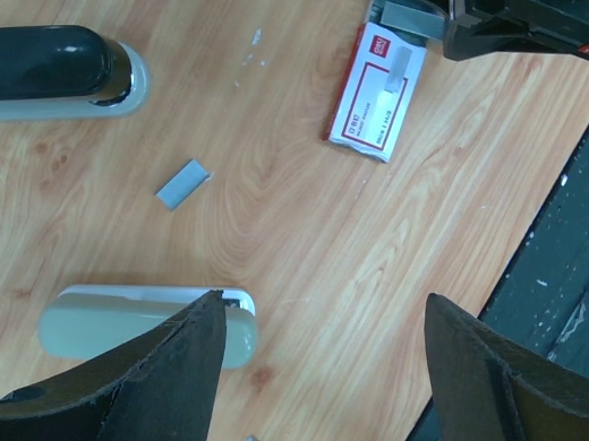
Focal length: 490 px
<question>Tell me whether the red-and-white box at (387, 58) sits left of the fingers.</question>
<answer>nope</answer>
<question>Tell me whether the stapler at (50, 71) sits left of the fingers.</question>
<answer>yep</answer>
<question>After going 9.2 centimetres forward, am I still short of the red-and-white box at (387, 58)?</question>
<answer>yep</answer>
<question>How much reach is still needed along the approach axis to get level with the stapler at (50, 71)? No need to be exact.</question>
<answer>Roughly 0.09 metres ahead of the tips.</answer>
